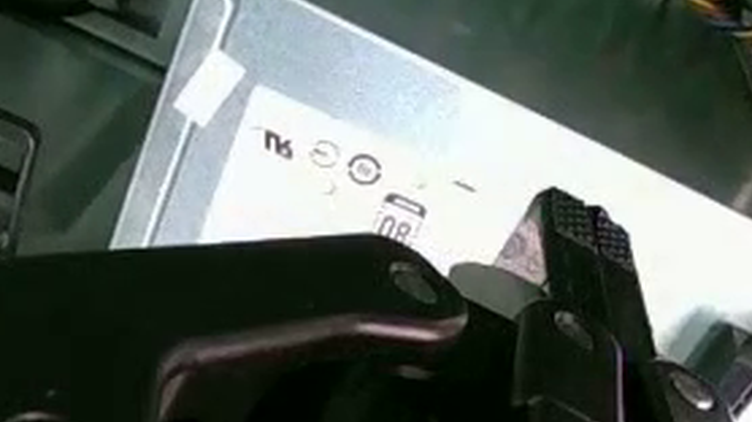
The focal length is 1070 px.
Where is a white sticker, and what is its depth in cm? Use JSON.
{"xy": [217, 77], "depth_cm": 20.1}
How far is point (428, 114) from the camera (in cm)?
20.3
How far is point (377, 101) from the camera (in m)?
0.202
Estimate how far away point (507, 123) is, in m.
0.203
